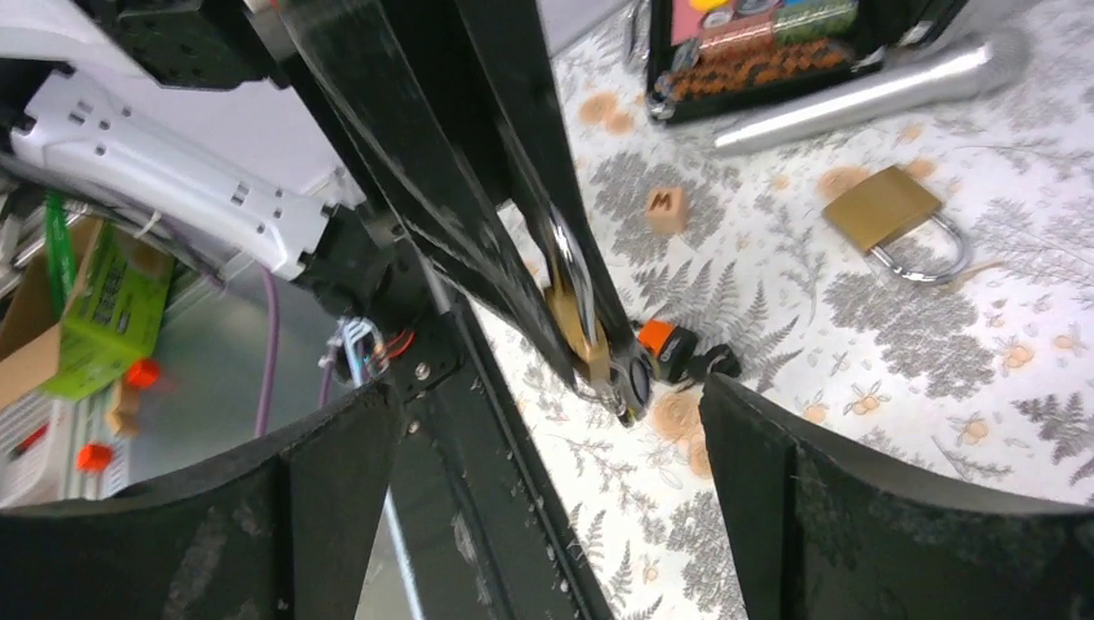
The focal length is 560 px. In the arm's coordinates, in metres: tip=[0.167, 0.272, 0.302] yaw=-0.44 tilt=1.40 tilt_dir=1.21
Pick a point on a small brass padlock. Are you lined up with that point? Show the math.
Small brass padlock: pixel (886, 206)
Where the gripper would land, going straight down: (727, 531)
Offset right in the picture ≈ 0.155 m
Offset up in the picture ≈ 0.222 m
Picture right, in the arm's axes = (cos(yaw), sin(yaw)) = (cos(-0.44), sin(-0.44)) = (0.905, -0.426)
Picture up, in the arm's axes = (-sin(yaw), cos(yaw)) = (0.426, 0.905)
Move = offset right * picture right + offset up * picture up = 0.155 * (0.905, -0.426) + 0.222 * (0.426, 0.905) = (0.235, 0.135) m
Target = tip + move = (0.167, 0.272) + (0.235, 0.135) = (0.402, 0.407) m
Length of the move = sqrt(0.235^2 + 0.135^2) = 0.271 m
Lined up (within 0.02 m)? 0.271 >= 0.02, so no
